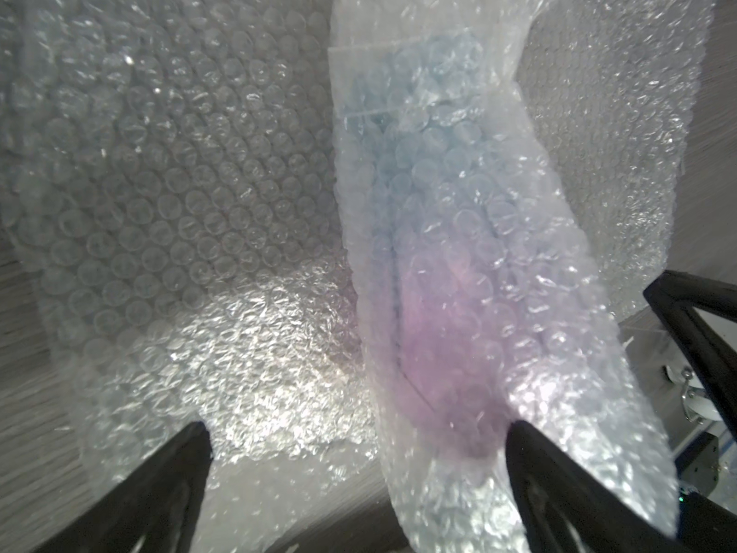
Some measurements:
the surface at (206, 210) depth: 126 millimetres
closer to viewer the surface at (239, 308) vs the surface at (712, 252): The surface at (239, 308)
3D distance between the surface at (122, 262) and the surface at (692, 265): 464 millimetres
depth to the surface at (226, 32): 117 millimetres
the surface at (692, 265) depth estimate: 322 millimetres
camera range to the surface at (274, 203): 137 millimetres
